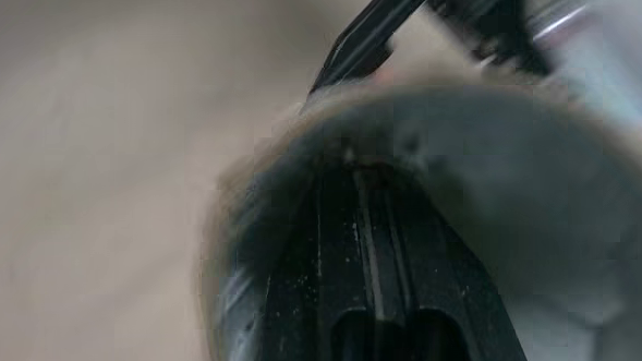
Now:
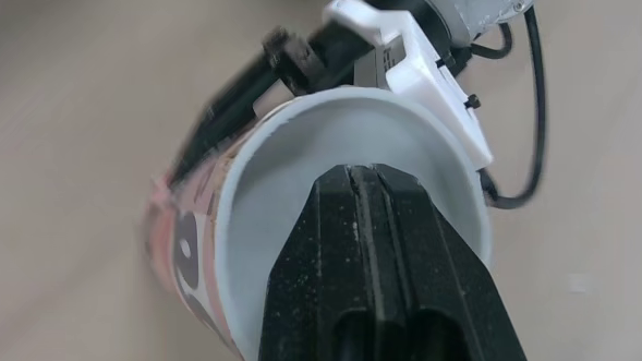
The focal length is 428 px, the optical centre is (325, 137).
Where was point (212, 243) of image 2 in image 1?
moved
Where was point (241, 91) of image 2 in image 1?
moved
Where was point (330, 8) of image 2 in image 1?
moved
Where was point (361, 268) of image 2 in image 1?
on the gripper
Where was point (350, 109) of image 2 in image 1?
moved
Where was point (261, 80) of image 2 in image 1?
moved
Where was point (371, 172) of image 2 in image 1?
on the gripper
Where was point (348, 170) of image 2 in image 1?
on the gripper
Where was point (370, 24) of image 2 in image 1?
moved
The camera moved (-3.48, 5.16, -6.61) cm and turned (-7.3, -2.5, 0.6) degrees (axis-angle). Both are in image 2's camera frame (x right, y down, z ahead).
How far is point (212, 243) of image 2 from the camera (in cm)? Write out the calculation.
Match in image 1: it moved, so can't triangulate
Depth ≈ 7.8 cm
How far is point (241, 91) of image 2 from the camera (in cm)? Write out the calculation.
Match in image 1: it moved, so can't triangulate
Depth ≈ 17.1 cm
